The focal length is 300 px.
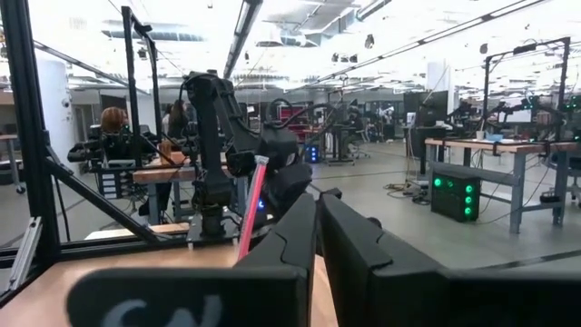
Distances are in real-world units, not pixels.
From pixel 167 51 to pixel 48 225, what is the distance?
476.2cm

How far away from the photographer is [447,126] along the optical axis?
3.473 meters

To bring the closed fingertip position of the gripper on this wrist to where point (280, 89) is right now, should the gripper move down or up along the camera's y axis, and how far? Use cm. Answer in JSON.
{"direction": "up", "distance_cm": 131.3}

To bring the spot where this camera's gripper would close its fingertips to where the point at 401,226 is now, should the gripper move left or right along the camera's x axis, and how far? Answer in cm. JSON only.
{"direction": "right", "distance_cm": 109.9}

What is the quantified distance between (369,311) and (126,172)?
2204mm

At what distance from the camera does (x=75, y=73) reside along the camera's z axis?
4703 millimetres

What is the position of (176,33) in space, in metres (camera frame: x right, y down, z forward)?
(-1.824, -2.059, 4.716)

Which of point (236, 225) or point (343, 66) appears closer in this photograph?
point (236, 225)

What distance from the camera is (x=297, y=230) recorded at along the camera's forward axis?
74 millimetres

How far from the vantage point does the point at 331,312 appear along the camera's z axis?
1.530 ft

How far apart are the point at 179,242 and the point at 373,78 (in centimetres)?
521.5

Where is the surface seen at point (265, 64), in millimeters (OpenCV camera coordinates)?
(-424, -1692, 5185)

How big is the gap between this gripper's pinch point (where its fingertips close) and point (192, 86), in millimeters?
625

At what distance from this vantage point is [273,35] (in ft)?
16.468

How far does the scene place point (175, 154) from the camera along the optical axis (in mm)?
2218

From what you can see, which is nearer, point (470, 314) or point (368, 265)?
point (470, 314)

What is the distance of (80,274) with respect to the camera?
630 mm

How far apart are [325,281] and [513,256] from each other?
243.0cm

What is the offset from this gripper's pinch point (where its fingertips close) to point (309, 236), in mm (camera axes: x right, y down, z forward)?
(-6, 0, -38)

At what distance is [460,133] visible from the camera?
3330 mm

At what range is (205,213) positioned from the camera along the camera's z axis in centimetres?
73.3

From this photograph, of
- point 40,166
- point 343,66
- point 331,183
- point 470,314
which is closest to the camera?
point 470,314

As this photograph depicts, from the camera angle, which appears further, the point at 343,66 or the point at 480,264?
the point at 343,66

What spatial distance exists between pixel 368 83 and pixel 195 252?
17.121 ft

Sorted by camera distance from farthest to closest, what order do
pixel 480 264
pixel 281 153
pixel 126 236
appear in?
1. pixel 480 264
2. pixel 126 236
3. pixel 281 153

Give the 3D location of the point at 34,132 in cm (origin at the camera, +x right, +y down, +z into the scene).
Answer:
(-55.6, -6.2, 63.5)

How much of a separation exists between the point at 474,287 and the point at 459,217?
3.373 metres
